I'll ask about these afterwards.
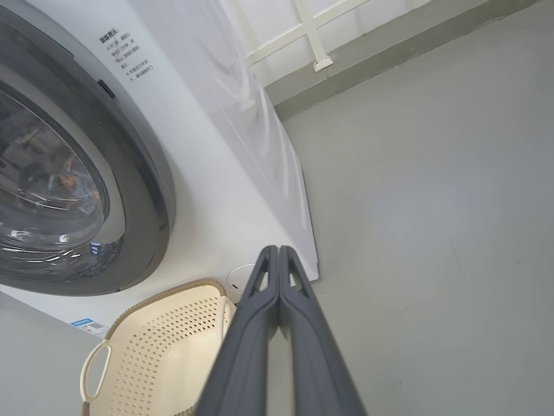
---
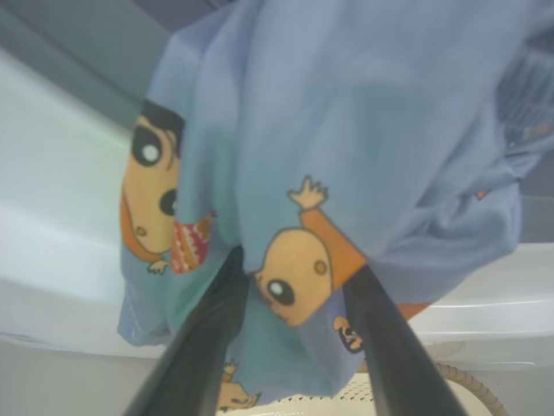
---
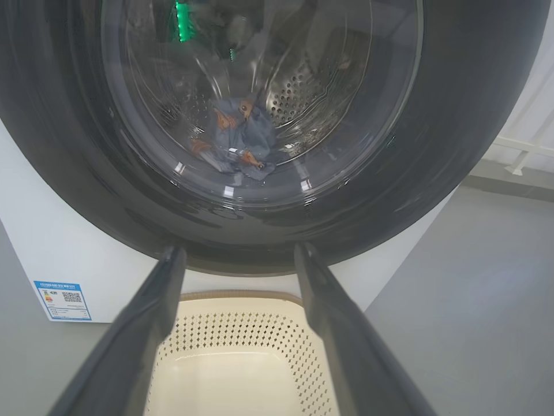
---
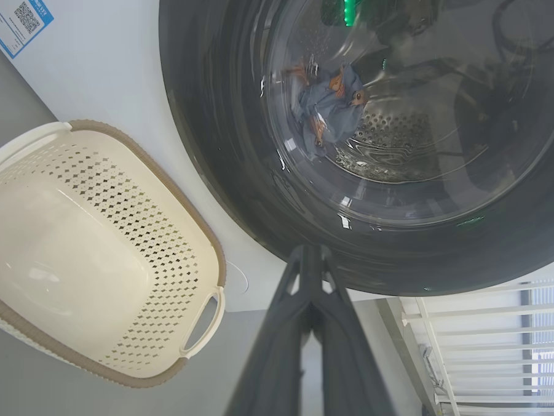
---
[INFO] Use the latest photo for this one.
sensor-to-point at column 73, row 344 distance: 0.422 m
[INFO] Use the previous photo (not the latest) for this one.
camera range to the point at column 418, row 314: 0.661 m
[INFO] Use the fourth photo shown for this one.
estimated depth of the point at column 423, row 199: 0.353 m
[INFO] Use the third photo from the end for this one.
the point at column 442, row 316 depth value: 0.153 m
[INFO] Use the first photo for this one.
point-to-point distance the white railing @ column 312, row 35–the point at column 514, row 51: 0.560 m
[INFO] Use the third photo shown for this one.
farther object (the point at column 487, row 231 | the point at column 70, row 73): The point at column 487, row 231
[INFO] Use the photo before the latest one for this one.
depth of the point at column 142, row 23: 0.254 m
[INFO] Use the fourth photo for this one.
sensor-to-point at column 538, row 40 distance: 0.217 m
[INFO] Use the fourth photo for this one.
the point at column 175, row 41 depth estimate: 0.283 m
